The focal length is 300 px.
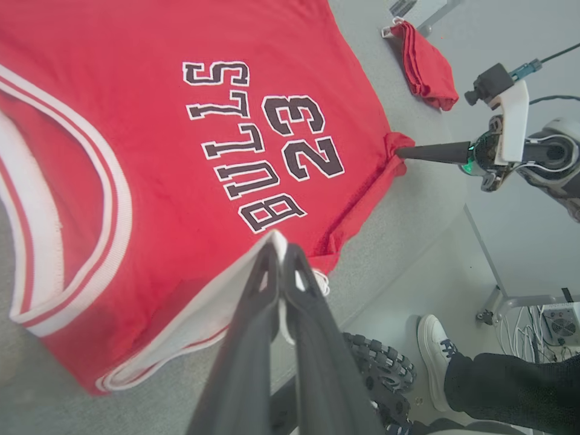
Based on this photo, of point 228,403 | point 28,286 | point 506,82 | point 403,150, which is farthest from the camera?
point 403,150

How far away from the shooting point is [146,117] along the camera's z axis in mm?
202

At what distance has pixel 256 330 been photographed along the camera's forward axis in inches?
2.75

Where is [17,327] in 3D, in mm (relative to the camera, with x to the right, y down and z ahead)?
(-143, 57, 146)

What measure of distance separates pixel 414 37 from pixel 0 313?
21.82 inches

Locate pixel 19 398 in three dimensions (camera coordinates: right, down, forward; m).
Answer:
(-0.139, 0.093, 0.139)

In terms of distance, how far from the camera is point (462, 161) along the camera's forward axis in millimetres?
319

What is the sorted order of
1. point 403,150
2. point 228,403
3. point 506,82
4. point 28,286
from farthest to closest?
point 403,150
point 506,82
point 28,286
point 228,403

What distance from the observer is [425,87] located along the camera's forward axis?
46.2cm

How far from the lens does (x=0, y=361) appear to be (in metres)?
0.14

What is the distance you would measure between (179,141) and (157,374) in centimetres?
15.9

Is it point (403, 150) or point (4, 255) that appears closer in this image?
point (4, 255)

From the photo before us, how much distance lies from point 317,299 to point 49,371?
16.7 centimetres

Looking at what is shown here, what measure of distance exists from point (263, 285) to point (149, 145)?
0.16 m

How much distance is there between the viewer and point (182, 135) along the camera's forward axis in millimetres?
214

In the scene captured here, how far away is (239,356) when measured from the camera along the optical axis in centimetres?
6.2

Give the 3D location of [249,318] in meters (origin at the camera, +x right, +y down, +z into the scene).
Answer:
(-0.010, 0.025, 0.073)

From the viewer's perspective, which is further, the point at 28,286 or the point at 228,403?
the point at 28,286

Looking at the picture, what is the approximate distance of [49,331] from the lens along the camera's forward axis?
0.15 meters

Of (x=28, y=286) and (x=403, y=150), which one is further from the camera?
(x=403, y=150)

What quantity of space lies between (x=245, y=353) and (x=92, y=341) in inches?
5.43

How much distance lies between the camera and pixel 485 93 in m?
0.29
